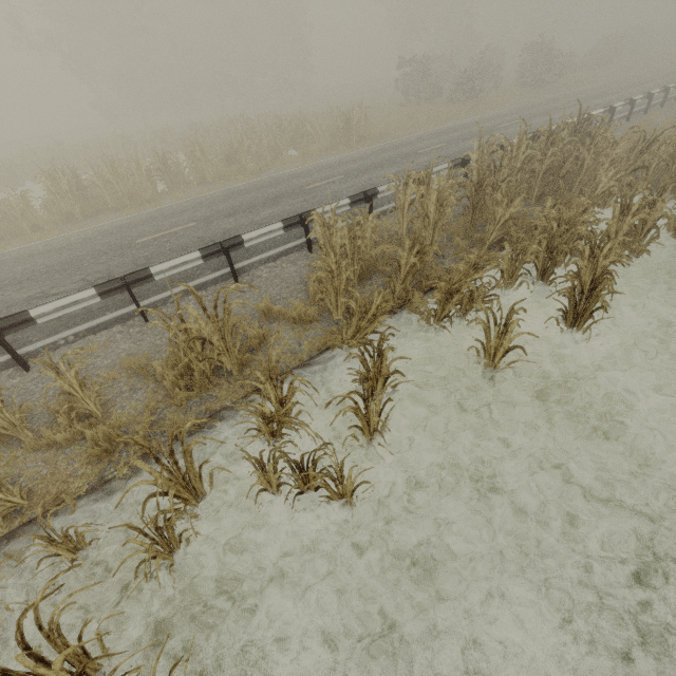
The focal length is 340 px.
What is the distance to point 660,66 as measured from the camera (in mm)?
31891

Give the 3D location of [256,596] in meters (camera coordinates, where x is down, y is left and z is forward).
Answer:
(2.82, 0.89, 3.69)

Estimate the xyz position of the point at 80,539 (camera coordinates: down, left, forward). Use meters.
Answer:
(2.12, 2.72, 3.57)

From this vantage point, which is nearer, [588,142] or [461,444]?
[461,444]

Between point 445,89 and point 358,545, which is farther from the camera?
point 445,89

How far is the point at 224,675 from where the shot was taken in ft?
10.6

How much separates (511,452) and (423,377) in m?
1.78

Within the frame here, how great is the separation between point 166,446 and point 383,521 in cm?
309

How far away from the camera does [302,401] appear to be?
5.47m

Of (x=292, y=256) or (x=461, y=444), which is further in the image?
(x=292, y=256)

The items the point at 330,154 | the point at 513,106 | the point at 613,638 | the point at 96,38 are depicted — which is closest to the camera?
the point at 613,638

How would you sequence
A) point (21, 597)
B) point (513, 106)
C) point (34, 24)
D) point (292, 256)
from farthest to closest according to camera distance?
point (34, 24), point (513, 106), point (292, 256), point (21, 597)

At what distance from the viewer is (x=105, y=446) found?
4352mm

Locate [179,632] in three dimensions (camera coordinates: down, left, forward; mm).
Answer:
(3060, 1653, 3516)

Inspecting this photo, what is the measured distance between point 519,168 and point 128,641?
1140 centimetres

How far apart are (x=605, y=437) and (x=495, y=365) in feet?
5.46

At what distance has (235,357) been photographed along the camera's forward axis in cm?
529

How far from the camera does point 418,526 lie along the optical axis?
4.05m

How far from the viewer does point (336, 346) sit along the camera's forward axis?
5688 mm

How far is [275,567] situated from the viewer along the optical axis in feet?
12.7

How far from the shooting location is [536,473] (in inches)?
172
